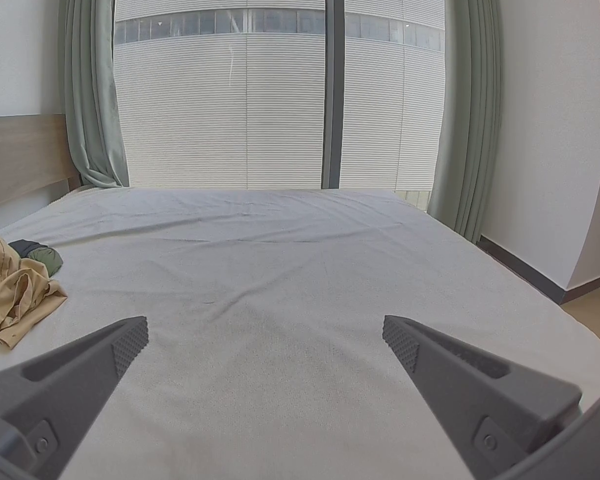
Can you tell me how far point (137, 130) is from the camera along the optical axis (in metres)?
1.27

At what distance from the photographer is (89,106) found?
3.307 feet

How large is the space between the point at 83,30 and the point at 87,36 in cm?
5.0

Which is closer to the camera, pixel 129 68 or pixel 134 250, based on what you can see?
pixel 134 250

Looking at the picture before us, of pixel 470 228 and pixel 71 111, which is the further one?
pixel 470 228

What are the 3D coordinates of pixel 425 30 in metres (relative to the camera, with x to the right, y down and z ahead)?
(0.847, -1.255, 1.190)

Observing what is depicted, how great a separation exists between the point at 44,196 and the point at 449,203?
7.954ft

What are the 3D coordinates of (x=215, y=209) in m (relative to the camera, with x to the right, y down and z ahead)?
(-0.366, -0.125, 1.058)

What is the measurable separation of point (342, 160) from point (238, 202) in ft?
2.29

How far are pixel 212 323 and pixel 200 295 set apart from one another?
3.74 inches

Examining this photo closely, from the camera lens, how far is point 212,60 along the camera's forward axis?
47.13 inches

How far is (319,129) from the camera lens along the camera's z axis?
1482mm

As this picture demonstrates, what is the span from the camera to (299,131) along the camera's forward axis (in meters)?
1.47

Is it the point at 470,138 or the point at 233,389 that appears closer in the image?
the point at 233,389

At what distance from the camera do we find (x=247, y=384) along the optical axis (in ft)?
1.24

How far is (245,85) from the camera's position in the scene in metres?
1.30

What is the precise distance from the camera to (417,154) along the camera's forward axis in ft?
4.96

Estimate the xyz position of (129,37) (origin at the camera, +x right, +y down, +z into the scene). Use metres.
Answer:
(-1.028, -1.210, 1.013)

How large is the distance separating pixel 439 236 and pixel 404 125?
0.87 meters

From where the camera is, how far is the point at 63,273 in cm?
53.1

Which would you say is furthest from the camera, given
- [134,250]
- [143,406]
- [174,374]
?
[134,250]

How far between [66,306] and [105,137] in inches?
46.14

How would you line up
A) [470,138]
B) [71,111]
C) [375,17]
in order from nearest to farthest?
[71,111], [375,17], [470,138]
